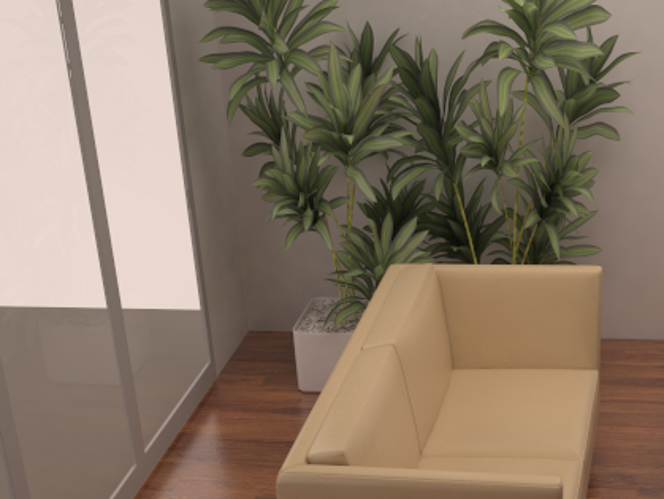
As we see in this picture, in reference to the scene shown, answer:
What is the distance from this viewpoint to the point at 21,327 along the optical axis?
4768mm

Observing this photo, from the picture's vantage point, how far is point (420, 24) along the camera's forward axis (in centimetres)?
657

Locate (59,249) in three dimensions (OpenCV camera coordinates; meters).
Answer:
(-0.98, 0.00, 5.07)

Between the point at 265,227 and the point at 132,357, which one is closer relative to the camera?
the point at 132,357

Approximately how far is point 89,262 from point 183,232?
1.04 meters

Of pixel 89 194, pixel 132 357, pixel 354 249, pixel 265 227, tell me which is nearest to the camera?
pixel 89 194

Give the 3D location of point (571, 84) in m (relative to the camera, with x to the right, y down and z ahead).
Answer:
(1.00, -0.68, 6.09)

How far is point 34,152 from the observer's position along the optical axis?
16.1 ft

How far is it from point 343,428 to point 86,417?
4.33 ft

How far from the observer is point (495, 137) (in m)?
5.73

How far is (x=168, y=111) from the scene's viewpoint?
6.17 m

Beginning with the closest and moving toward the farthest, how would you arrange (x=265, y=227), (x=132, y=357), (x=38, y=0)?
(x=38, y=0) → (x=132, y=357) → (x=265, y=227)

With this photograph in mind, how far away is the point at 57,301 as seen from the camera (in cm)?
505

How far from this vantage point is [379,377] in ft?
15.4

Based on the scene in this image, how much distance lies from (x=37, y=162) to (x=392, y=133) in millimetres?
1685

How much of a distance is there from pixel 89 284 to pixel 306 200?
3.98ft

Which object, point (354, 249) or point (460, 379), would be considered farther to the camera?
point (354, 249)

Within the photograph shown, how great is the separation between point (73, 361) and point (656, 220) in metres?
2.90

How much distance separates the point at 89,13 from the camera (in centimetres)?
537

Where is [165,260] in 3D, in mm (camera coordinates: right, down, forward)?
(-721, 51, 6118)

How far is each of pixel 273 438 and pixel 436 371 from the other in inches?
43.8

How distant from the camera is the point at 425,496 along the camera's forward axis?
4117 millimetres

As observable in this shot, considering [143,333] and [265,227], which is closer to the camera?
[143,333]
